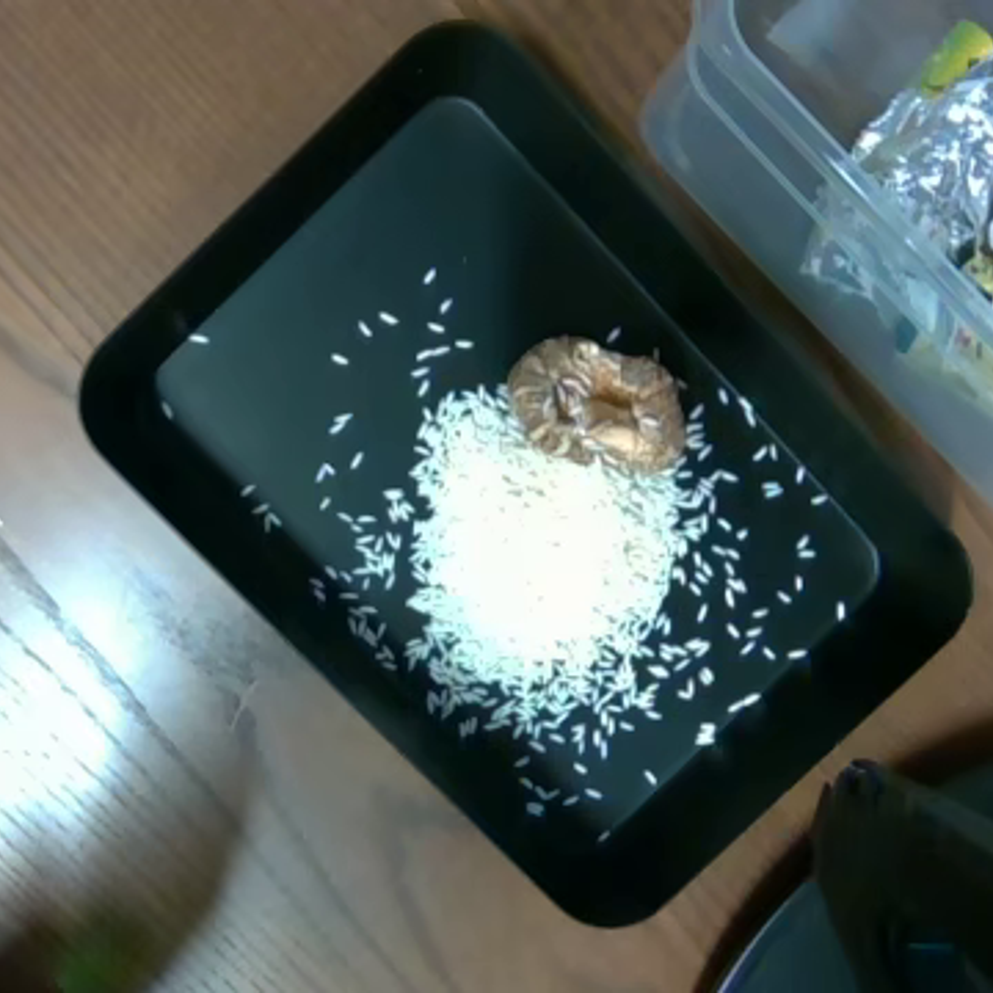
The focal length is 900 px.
<question>How far away is the black tray at (462, 197) from the hand's fingertips? In inches, please. No need to be exact.</question>
<answer>Roughly 11 inches.</answer>
